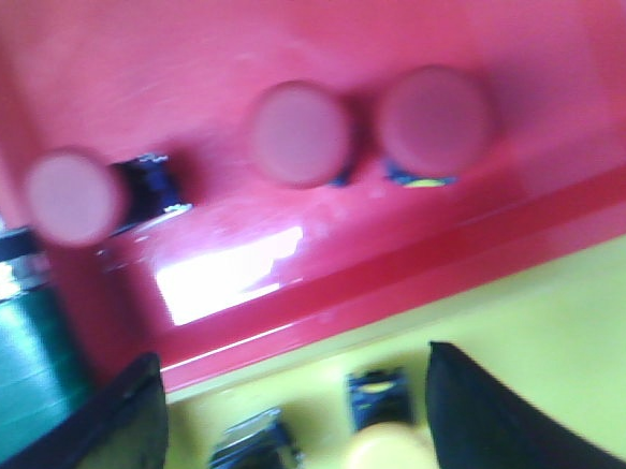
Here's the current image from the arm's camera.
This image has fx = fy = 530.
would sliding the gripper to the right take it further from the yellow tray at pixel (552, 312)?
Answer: Nope.
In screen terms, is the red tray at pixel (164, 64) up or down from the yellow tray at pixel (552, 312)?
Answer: Up.
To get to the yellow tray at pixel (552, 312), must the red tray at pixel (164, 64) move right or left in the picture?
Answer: Right.
